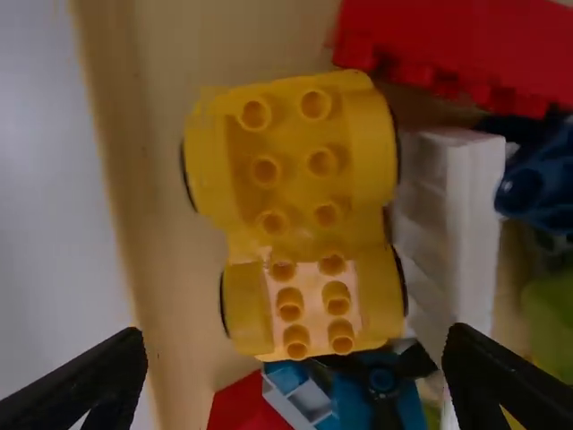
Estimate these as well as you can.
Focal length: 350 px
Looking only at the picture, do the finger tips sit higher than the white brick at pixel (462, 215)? No.
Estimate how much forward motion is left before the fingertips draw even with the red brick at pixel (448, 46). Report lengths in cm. 2.9 centimeters.
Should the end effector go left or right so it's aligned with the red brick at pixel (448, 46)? Right.
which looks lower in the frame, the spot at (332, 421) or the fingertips The spot at (332, 421).
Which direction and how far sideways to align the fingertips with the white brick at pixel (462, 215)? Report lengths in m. Right by 0.045 meters.
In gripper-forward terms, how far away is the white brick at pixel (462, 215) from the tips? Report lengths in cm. 1.5 centimeters.
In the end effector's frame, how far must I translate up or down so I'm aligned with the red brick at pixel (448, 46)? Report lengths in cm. Up by 7.3 centimeters.
